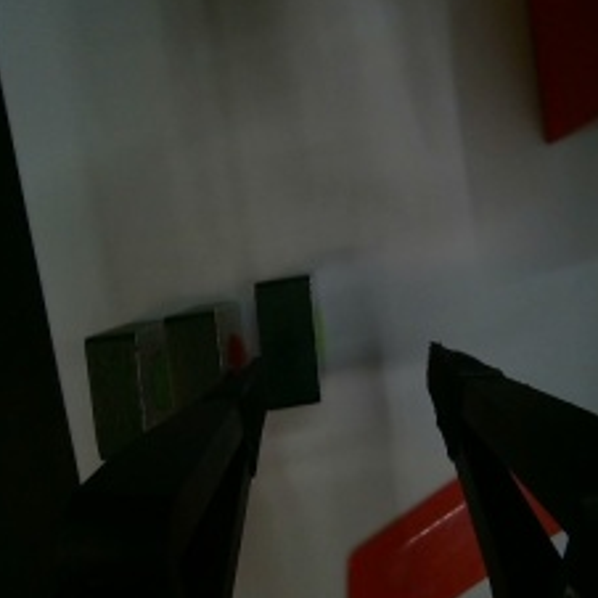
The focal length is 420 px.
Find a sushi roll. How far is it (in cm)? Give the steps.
Pixel: (284, 342)
Endpoints: (261, 345), (314, 340)
Apparent size = sqrt((314 - 261)^2 + (345 - 340)^2) = 53 px
Physical size: about 2.1 cm
Depth = focal length * physical size / apparent size = 420 * 2.1 / 53 = 16.6 cm
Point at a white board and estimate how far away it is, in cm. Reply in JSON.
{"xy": [387, 197], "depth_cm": 18.7}
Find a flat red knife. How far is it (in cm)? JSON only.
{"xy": [403, 583], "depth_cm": 20.2}
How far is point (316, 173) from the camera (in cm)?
18.7
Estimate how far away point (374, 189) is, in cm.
18.7
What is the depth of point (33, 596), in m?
0.20
